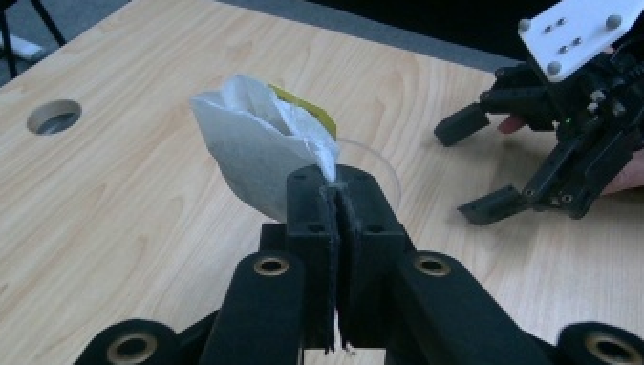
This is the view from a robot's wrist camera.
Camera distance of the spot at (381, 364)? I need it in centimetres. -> Approx. 24.8 centimetres
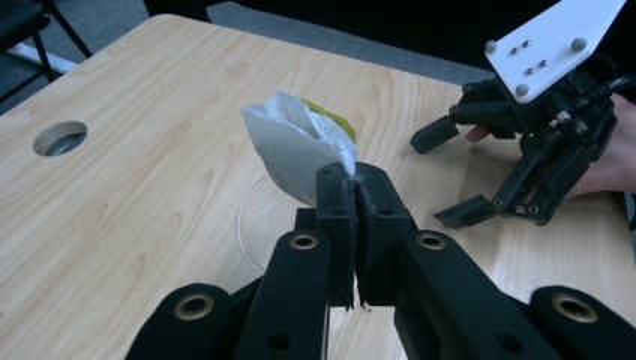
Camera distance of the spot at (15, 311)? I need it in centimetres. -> Approx. 22.6 centimetres
